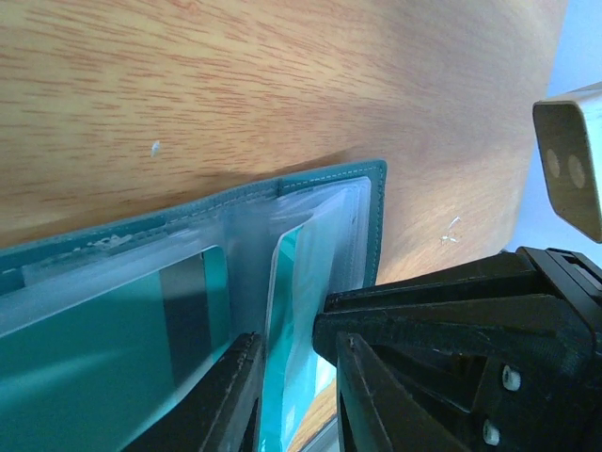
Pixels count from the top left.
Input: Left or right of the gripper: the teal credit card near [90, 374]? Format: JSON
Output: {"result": "left"}
